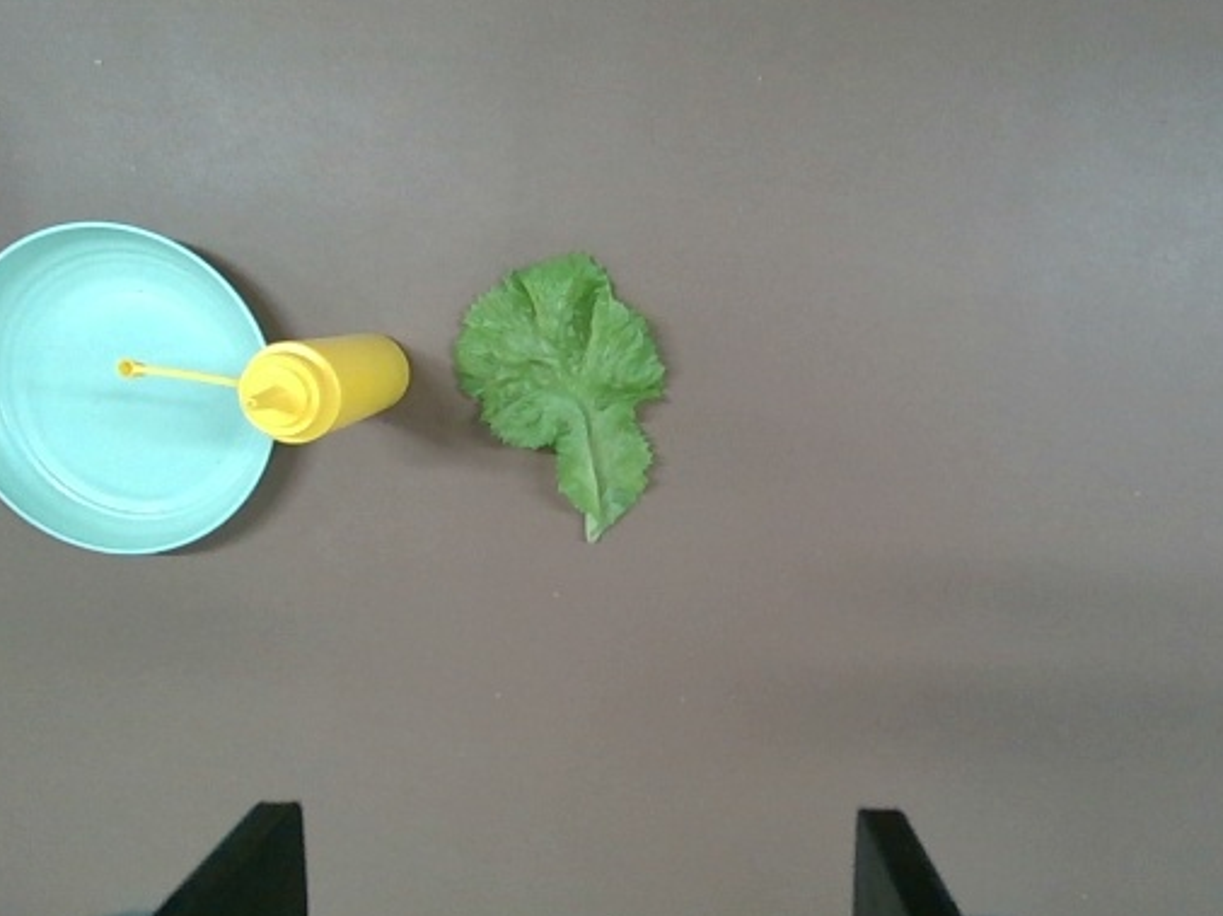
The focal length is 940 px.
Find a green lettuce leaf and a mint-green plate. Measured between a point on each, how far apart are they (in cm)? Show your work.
Green lettuce leaf: at (557, 358), depth ~ 55.8 cm
Mint-green plate: at (122, 467), depth ~ 58.3 cm
Offset across the image ~ 28.3 cm
Depth offset = 58.3 - 55.8 = 2.5 cm
Straight-line distance = sqrt(offset across the image**2 + depth offset**2) = sqrt(28.3**2 + 2.5**2) = 28.4 cm
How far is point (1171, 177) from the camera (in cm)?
54.2
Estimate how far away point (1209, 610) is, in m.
0.591
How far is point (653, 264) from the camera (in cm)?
55.8
